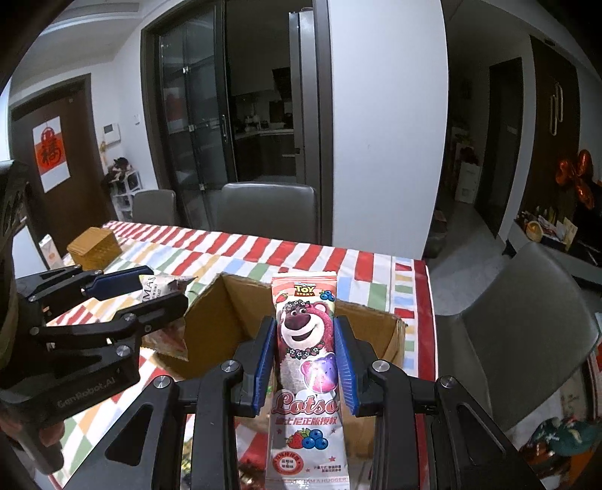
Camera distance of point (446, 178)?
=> 2.888 meters
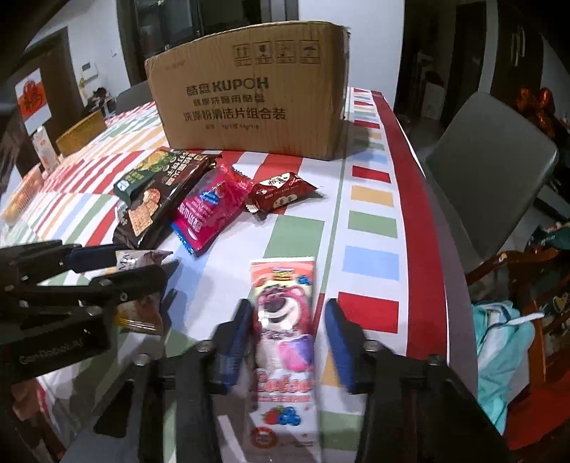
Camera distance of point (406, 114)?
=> 2.373 meters
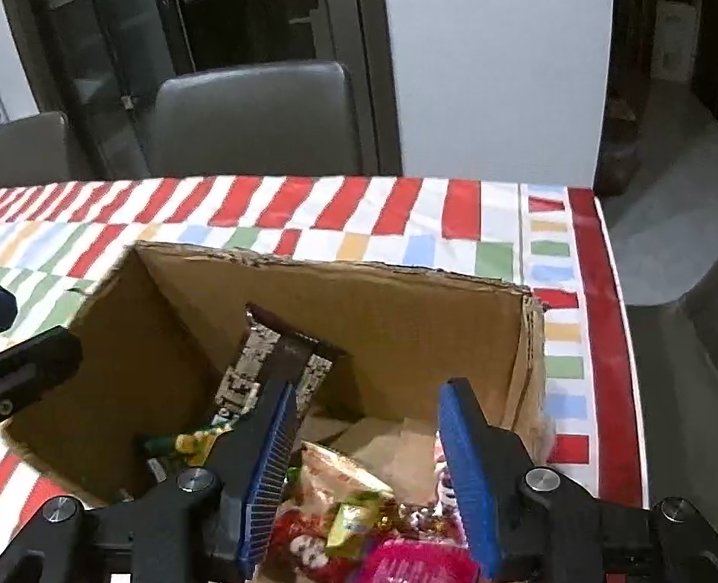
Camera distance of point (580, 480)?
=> 0.268 meters
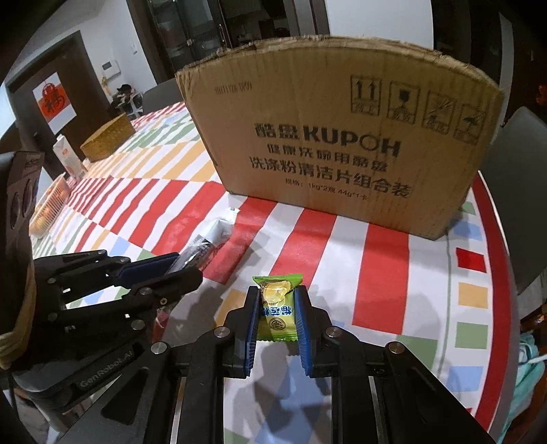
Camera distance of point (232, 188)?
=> 0.228 meters
